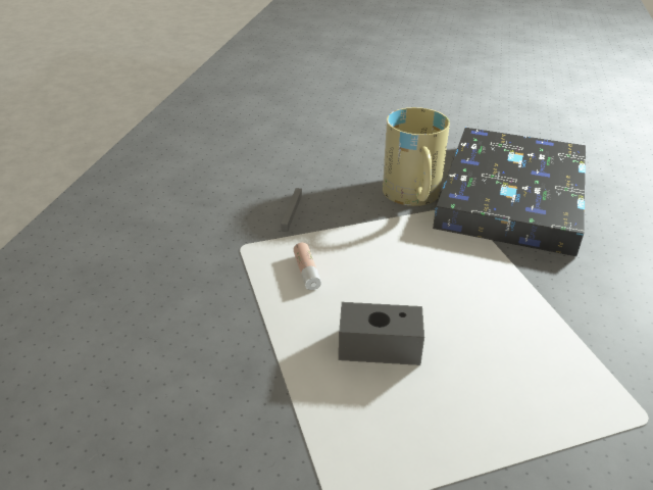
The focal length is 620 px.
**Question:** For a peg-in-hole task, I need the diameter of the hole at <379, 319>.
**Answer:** ~0.8 inches.

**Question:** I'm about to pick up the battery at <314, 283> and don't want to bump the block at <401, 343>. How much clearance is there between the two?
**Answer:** ~2.5 inches.

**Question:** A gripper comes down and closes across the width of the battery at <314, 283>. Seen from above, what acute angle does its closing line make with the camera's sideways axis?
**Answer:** ~14°.

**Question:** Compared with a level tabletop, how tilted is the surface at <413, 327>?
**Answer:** ~0°.

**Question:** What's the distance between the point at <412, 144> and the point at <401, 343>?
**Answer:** ~11.2 inches.

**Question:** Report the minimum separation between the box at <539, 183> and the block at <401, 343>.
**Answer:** ~7.3 inches.

